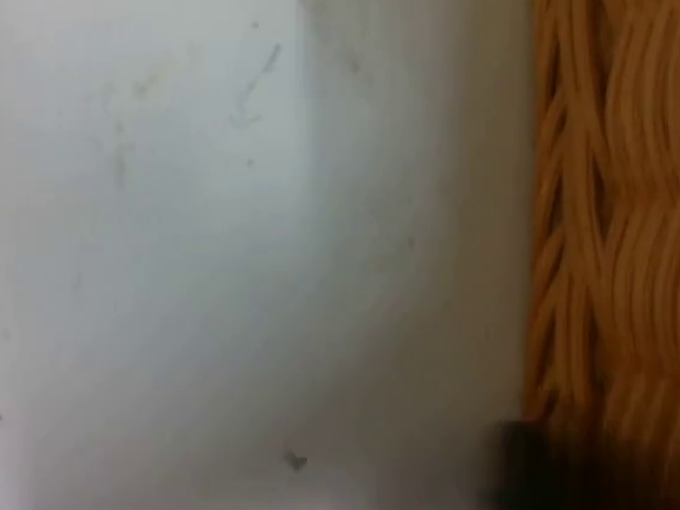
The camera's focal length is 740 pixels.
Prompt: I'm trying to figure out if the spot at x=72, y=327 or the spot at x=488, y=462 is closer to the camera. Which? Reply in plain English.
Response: Between the spot at x=72, y=327 and the spot at x=488, y=462, the one more in the foreground is the spot at x=72, y=327.

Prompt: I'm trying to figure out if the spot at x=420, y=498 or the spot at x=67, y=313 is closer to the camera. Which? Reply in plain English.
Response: Between the spot at x=420, y=498 and the spot at x=67, y=313, the one more in the foreground is the spot at x=67, y=313.

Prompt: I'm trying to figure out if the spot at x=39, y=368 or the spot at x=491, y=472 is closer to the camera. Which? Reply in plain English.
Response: Between the spot at x=39, y=368 and the spot at x=491, y=472, the one more in the foreground is the spot at x=39, y=368.

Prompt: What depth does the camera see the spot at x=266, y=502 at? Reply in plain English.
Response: The spot at x=266, y=502 is at a depth of 11.0 centimetres.

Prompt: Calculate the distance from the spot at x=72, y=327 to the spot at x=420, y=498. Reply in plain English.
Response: Measured point to point, the spot at x=72, y=327 and the spot at x=420, y=498 are 6.4 centimetres apart.

